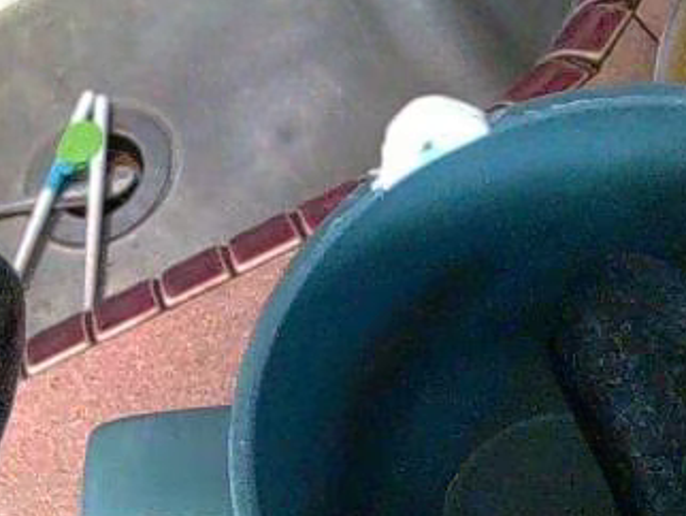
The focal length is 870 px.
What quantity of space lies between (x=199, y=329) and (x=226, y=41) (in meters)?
0.27

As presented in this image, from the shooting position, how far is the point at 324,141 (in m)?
0.40

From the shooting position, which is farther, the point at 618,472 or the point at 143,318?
the point at 143,318

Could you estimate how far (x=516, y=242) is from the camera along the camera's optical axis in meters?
0.12

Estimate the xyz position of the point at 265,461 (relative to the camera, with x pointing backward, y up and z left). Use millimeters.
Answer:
(-91, -21, 8)

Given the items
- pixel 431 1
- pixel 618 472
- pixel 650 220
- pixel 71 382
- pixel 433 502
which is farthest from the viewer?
pixel 431 1

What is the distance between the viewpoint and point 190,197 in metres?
0.41

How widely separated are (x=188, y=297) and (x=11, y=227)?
24.3 centimetres

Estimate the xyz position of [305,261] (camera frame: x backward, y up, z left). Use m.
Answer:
(-0.096, 0.000, 0.005)

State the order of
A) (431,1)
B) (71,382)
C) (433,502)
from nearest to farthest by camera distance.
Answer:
(433,502), (71,382), (431,1)

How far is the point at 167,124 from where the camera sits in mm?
424

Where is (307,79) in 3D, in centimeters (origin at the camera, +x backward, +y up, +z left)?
(-41.7, 8.7, 1.8)

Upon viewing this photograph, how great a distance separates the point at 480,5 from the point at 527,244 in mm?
282

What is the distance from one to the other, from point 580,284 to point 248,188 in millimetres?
310

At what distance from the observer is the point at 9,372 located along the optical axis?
94 millimetres

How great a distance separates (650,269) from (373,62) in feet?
1.08

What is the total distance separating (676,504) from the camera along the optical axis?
0.08 m

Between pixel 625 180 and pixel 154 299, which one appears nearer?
pixel 625 180

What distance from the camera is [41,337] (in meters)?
0.21

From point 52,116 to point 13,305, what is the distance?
0.37 metres

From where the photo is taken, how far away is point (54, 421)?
198 mm

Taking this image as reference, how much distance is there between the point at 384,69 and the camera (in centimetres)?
40.9

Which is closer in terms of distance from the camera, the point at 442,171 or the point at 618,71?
the point at 442,171
